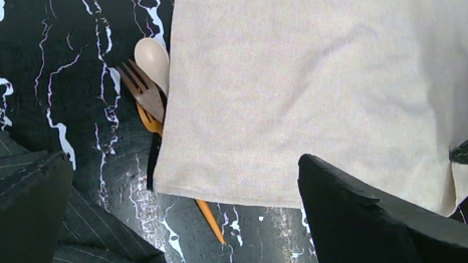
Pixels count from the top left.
The approach-axis offset between the TCP and the spoon @ (x=152, y=56) is 21.1cm.
Right now, the napkin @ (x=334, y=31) is 39.3cm from the gripper tips.
The separation between the fingertips and the dark brown fork measures 23.7cm.
Measured sideways from the fingers, the position of the spoon @ (x=152, y=56) is 3.9cm to the left.
